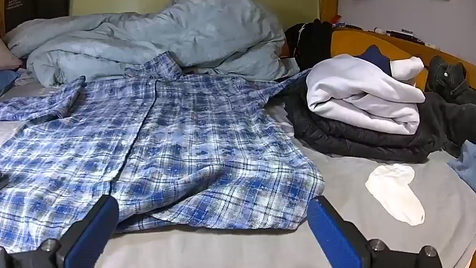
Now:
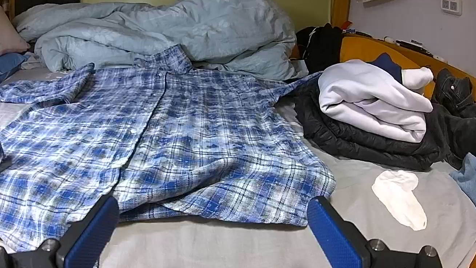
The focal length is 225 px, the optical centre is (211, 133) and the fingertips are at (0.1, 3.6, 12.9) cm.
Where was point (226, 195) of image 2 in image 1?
[212, 203]
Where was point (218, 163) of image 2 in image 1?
[203, 171]
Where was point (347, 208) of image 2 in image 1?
[340, 208]
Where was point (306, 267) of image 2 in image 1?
out of view
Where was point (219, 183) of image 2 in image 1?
[205, 191]
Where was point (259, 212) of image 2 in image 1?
[246, 217]
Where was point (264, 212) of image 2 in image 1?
[252, 218]
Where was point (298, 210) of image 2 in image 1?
[286, 213]
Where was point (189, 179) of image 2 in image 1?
[175, 189]
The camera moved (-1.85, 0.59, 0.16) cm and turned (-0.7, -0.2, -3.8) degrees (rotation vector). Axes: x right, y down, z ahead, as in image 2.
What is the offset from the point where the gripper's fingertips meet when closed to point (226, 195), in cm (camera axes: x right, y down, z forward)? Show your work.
In image 1: (212, 203)
Lens distortion: small
Corrected for the turn = (212, 203) rotated by (0.7, 0.2, 3.8) degrees = (208, 200)
Shift in x = 208 - 226 = -18 px
Pixels from centre = 208 - 211 = -3 px
Depth = (focal length * move right - pixels from centre * move ahead) / shift = (225 * (-1.85) - (-3) * 0.16) / (-18) = (-416.25 - (-0.48)) / (-18) = -415.77 / (-18) = 23.1 cm
Right of the camera = (x - centre x) * depth / focal length = (226 - 211) * 23.1 / 225 = 1.5 cm
Down from the camera = (y - centre y) * depth / focal length = (195 - 133) * 23.1 / 225 = 6.4 cm
From the fingertips = (right, down, depth) - fingertips = (1.5, 6.4, 23.1) - (0.1, 3.6, 12.9) = (1.4, 2.8, 10.2) cm
Is that point where the fingertips would close? no
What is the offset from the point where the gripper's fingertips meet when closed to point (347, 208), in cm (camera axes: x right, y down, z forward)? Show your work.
In image 1: (340, 208)
Lens distortion: too large to triangulate
Depth by eye ~ 24.2 cm
Right of the camera ~ 17.7 cm
Down from the camera ~ 9.8 cm
From the fingertips = (right, down, depth) - fingertips = (17.7, 9.8, 24.2) - (0.1, 3.6, 12.9) = (17.6, 6.2, 11.3) cm
Is that point where the fingertips would close? no
